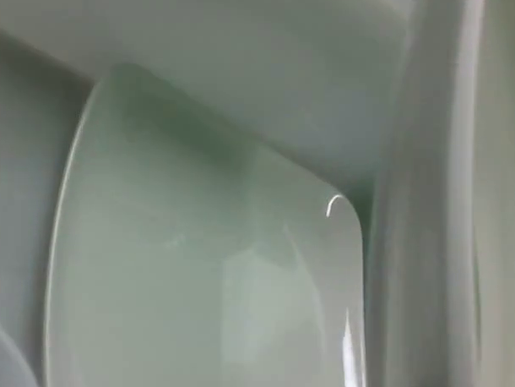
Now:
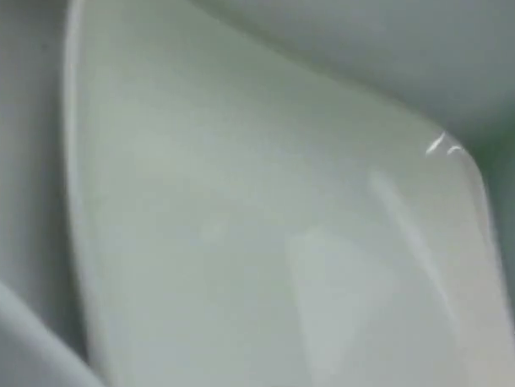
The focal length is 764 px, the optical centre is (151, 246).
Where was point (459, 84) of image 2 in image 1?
[354, 149]
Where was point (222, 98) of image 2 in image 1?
[161, 159]
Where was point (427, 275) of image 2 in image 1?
[312, 295]
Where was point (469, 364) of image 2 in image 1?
[335, 363]
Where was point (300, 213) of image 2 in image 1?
[214, 245]
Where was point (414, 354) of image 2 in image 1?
[291, 353]
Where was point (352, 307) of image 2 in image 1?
[245, 316]
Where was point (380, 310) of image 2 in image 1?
[268, 319]
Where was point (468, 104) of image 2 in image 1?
[363, 164]
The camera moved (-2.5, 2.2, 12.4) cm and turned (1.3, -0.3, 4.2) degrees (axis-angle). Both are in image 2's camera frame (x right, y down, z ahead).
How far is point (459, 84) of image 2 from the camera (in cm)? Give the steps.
In image 1: (354, 149)
Lens distortion: small
Without the rotation = (354, 149) rotated by (-1.3, 0.3, -4.2) degrees = (351, 152)
Parallax in x = 351 - 459 = -108 px
Pixels from centre = 351 - 151 = 200 px
Depth = (focal length · move right - pixels from centre · move ahead) / parallax = (764 · (-2.5) - 200 · 12.4) / (-108) = (-1910 - 2480) / (-108) = -4390 / (-108) = 40.6 cm
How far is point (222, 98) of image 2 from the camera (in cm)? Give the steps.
In image 1: (161, 159)
Lens distortion: small
Without the rotation = (161, 159) rotated by (-1.3, 0.3, -4.2) degrees = (159, 176)
Parallax in y = 176 - 98 = 78 px
Pixels from centre = 176 - 246 = -70 px
Depth = (focal length · move down - pixels from centre · move ahead) / parallax = (764 · 2.2 - (-70) · 12.4) / 78 = (1680.8 - (-868)) / 78 = 2548.8 / 78 = 32.7 cm
